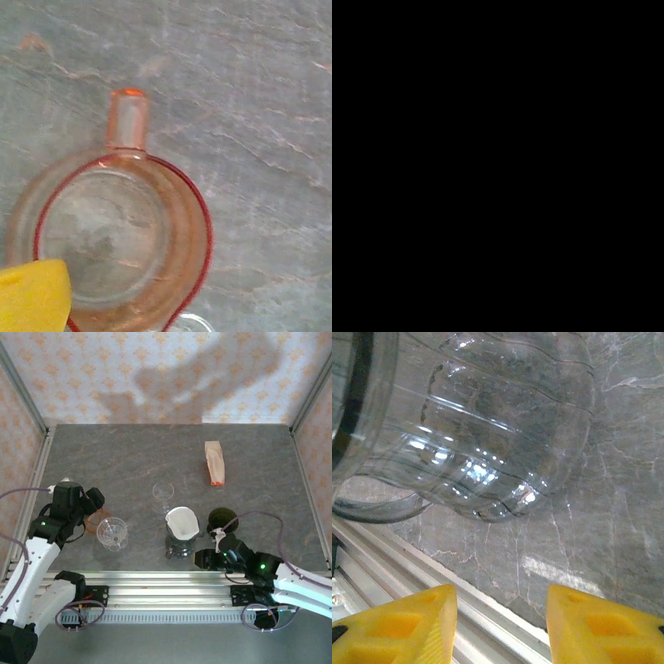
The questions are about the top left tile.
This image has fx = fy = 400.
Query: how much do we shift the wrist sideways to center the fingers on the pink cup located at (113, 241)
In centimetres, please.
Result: I'd say 7.1 cm left.
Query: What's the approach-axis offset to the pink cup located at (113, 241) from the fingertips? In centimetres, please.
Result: Estimated 12.0 cm.
